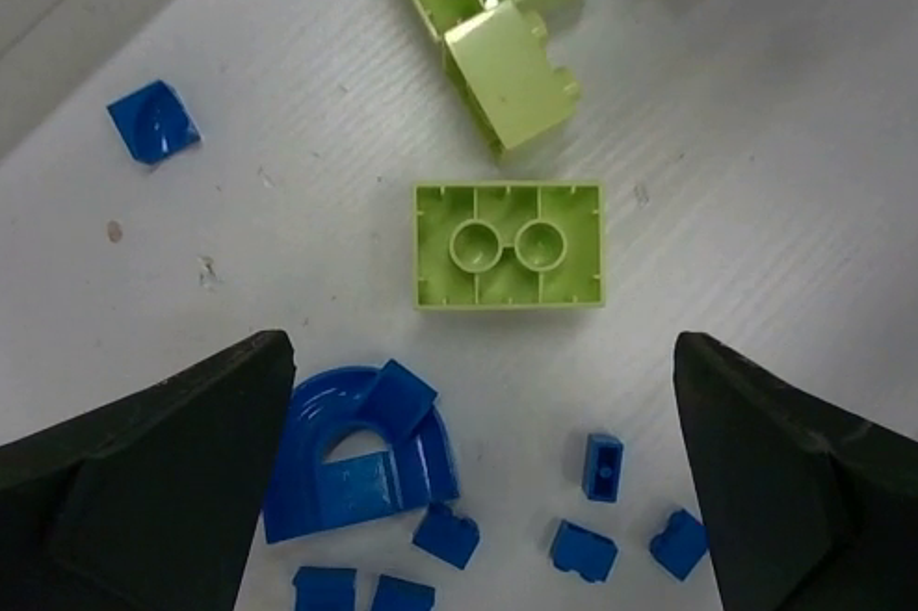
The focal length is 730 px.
- Were the photo reflected across its vertical midline, where would the small blue brick at (679, 546) end up, right or left?
- left
- After a horizontal flip of the picture, would the small blue brick at (679, 546) sit further to the right or left than the lime green brick at (519, 99)?
- left
